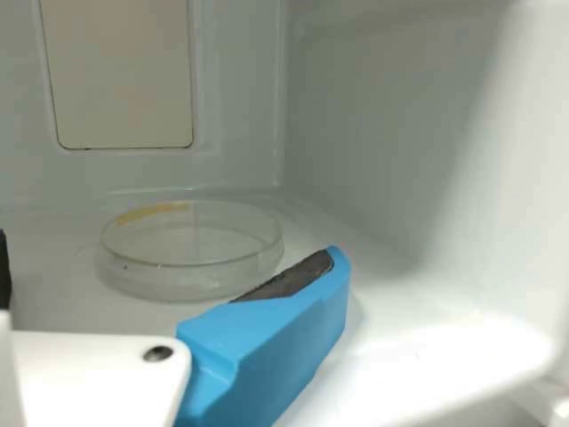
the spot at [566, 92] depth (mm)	106
